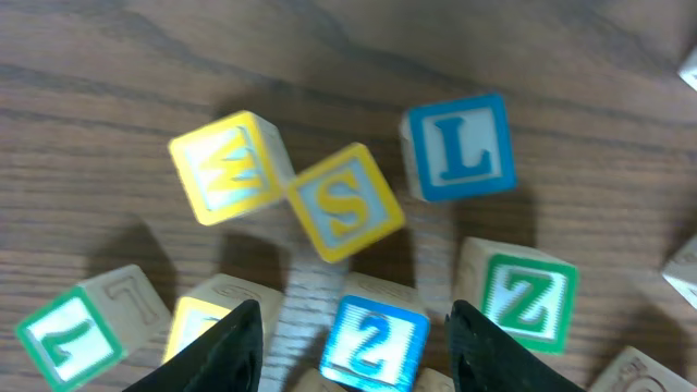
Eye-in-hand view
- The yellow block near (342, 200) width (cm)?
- approx. 3.0 centimeters
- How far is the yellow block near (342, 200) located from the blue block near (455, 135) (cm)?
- approx. 4.2 centimeters
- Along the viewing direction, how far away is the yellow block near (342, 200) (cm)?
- approx. 11.4 centimeters
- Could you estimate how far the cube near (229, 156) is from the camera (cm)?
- approx. 11.6 centimeters
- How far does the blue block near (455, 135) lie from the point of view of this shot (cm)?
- approx. 11.2 centimeters
